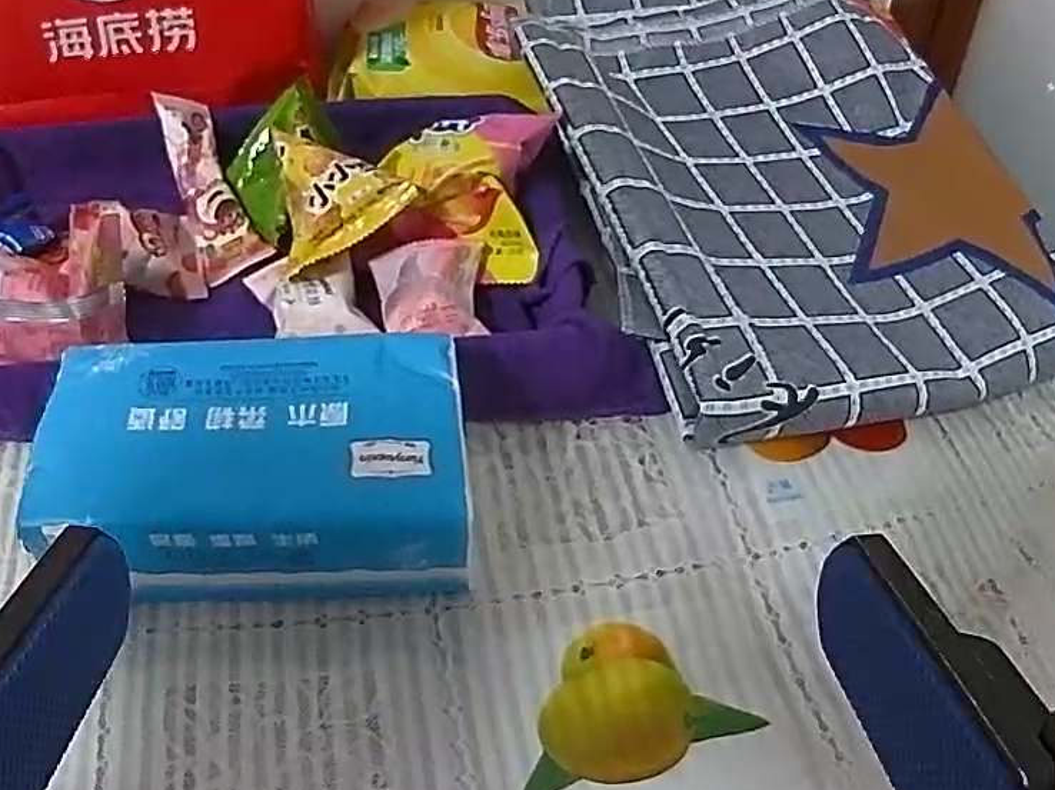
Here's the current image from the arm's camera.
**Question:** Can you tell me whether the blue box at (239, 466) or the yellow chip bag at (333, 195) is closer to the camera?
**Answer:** The blue box.

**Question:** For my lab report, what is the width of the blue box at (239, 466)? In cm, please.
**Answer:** 9.3 cm.

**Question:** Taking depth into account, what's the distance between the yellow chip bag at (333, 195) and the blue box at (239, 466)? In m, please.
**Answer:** 0.157 m.

